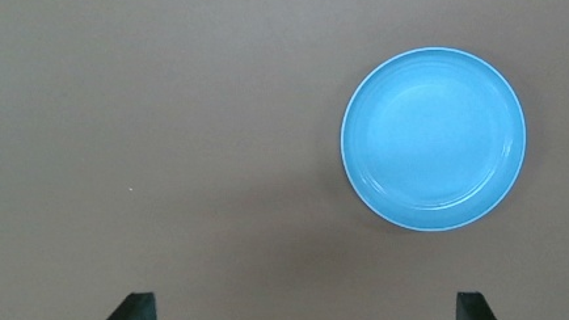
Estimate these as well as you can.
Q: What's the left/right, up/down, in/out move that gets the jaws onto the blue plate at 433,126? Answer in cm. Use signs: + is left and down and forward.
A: -11, -1, 39
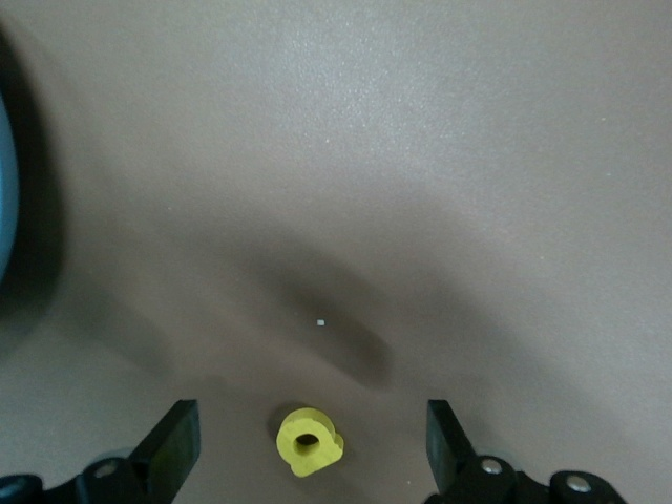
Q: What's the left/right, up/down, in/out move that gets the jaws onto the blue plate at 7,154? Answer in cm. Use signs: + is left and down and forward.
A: 10, -10, -2
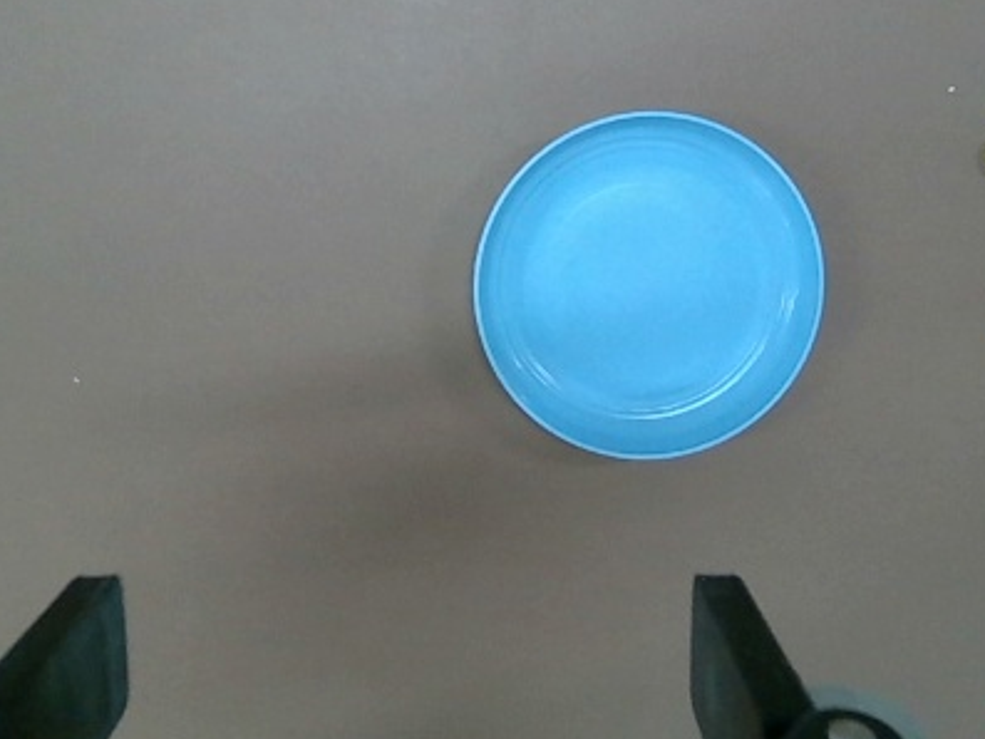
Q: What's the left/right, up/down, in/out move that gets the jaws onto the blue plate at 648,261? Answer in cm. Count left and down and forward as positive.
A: -11, -1, 39
